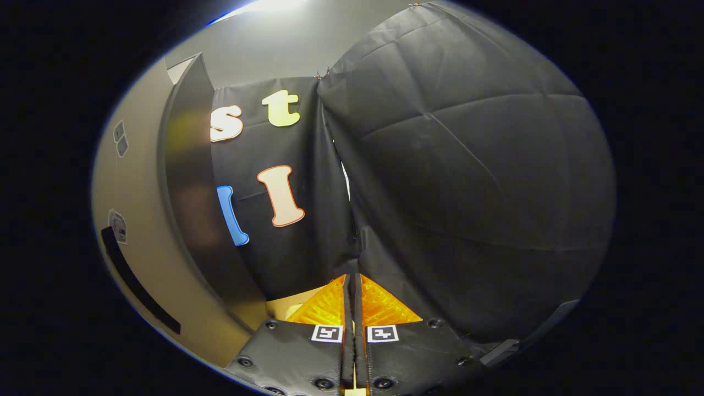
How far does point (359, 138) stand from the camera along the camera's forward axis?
2.137ft

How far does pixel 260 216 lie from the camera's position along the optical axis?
0.74 meters

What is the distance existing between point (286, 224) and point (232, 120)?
66.5 cm

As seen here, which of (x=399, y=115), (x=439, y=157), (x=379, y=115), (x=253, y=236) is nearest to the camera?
(x=439, y=157)

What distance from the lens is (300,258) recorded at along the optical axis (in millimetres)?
850

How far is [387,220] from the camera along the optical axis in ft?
2.24

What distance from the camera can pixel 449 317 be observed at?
493 mm

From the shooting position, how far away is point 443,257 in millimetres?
490

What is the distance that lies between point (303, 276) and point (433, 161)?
0.87 meters

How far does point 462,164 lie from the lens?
34.9 cm

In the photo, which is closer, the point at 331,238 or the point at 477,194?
the point at 477,194

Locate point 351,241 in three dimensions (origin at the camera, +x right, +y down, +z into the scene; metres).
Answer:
(-0.012, 0.239, 0.926)

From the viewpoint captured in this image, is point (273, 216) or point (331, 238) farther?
point (331, 238)

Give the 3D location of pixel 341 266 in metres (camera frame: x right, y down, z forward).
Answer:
(-0.068, 0.413, 0.938)

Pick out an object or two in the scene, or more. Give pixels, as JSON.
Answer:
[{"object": "floor", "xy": [286, 308]}]

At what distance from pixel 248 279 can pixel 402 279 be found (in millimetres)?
655

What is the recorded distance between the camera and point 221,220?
0.44 meters

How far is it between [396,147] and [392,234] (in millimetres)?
378
